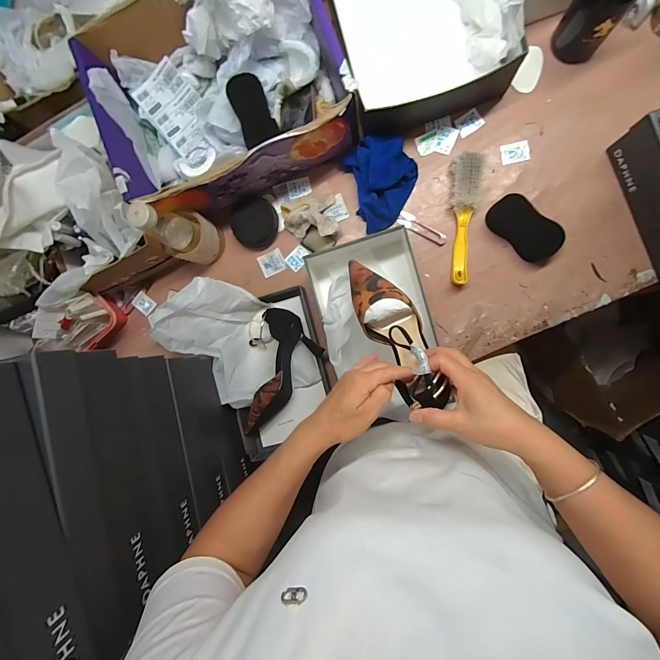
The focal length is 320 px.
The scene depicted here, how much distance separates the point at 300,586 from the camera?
0.748 ft

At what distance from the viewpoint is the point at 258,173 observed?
0.570 m

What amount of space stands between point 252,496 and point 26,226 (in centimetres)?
61.8

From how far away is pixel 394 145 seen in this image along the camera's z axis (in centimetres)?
58.1

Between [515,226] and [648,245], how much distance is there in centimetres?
21.6

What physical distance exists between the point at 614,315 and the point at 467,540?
1.243 meters

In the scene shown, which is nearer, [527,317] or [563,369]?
[527,317]

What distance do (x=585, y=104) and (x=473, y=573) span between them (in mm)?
743

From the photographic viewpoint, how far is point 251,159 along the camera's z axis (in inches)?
20.57

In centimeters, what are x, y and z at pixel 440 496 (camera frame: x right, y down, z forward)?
(10.4, 15.7, 30.7)

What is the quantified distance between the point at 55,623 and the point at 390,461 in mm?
326

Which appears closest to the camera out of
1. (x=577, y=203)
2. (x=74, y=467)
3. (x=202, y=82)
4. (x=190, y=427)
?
(x=74, y=467)

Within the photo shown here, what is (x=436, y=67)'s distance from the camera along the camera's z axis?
546 millimetres

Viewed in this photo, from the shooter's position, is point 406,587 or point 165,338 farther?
point 165,338

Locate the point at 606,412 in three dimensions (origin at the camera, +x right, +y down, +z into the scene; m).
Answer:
(0.714, 0.214, 0.839)

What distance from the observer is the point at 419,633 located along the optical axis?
0.629 ft

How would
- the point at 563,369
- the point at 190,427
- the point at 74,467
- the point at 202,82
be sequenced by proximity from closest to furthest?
the point at 74,467, the point at 190,427, the point at 202,82, the point at 563,369

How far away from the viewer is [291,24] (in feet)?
1.826

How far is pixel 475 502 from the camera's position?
0.291 m

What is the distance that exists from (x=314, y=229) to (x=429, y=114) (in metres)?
0.291

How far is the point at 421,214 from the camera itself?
60.6 centimetres

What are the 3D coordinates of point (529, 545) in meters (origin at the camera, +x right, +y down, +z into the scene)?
(0.149, 0.161, 0.242)

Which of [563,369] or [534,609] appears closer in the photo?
[534,609]
